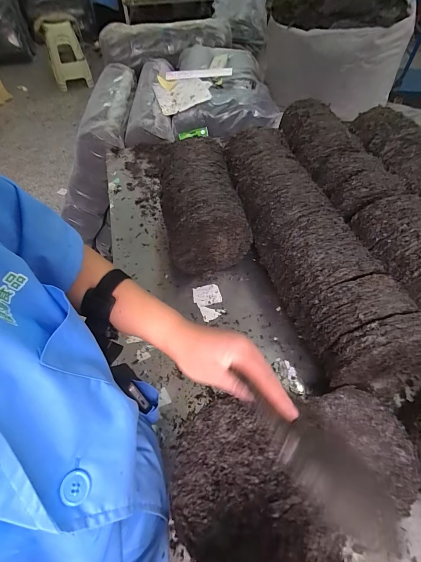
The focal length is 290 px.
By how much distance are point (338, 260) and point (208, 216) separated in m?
0.283

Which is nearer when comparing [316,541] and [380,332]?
[316,541]

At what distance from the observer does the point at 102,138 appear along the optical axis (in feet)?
3.615

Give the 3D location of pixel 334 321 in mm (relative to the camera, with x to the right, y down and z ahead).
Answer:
(227, 74, 537)

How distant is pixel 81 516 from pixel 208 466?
19.8 cm

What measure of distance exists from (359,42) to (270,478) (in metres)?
1.364

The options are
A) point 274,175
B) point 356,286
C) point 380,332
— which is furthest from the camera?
point 274,175

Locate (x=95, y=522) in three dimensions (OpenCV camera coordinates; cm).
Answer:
(-7.8, 16.2, 19.7)

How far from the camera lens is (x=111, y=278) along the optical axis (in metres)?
0.347

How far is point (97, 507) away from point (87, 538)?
0.016m

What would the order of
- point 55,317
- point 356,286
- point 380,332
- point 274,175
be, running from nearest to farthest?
point 55,317, point 380,332, point 356,286, point 274,175

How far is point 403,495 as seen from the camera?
47.5cm

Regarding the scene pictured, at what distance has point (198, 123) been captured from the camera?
117.2 cm

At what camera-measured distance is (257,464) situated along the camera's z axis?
0.360 meters

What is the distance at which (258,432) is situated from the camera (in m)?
0.382

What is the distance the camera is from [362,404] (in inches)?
21.61

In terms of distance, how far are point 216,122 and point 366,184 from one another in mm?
687

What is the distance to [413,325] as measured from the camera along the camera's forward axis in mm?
490

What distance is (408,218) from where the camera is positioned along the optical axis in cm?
63.9

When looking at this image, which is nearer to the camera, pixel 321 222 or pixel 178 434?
pixel 178 434

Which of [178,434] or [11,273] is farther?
[178,434]

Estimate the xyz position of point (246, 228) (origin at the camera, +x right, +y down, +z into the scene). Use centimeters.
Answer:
(8.6, -12.5, 69.7)
